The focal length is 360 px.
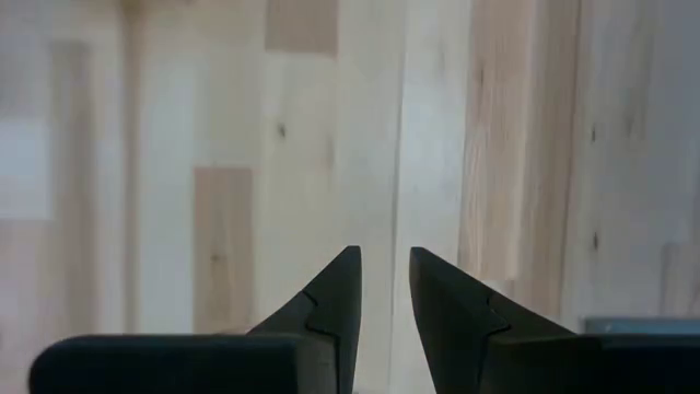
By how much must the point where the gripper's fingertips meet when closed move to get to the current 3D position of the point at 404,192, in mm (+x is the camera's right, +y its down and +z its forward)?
(26, -25, 133)

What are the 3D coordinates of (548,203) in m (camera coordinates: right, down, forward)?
(0.142, 0.001, 0.252)

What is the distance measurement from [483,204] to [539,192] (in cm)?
4.2

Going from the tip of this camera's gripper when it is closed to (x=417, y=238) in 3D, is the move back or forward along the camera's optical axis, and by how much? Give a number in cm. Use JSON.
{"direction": "forward", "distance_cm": 13.6}

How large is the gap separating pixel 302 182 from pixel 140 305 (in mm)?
134

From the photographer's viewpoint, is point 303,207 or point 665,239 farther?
point 665,239

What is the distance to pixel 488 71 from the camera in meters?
0.24

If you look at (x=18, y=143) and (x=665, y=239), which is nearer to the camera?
(x=18, y=143)

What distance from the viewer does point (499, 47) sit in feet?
0.79

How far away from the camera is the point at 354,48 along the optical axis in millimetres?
234

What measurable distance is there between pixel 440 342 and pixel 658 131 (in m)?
0.28

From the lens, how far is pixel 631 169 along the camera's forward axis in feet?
0.84

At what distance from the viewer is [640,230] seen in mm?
259

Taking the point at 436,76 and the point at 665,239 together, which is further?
the point at 665,239

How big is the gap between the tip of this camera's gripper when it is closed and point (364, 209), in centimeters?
13.2

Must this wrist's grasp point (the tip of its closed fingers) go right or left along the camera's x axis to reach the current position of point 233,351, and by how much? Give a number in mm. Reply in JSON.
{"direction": "left", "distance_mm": 22}

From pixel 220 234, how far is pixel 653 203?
0.31 meters

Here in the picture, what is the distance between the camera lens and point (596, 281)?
25.9cm

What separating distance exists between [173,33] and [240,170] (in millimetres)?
96

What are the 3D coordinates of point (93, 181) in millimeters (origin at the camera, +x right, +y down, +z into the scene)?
(-165, -13, 225)

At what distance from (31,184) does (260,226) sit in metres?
0.14

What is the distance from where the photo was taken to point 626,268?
0.26 metres

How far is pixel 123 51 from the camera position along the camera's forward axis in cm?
22.1

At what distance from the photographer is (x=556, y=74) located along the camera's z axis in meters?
0.25

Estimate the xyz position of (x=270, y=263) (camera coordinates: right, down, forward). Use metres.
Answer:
(-0.054, 0.041, 0.238)
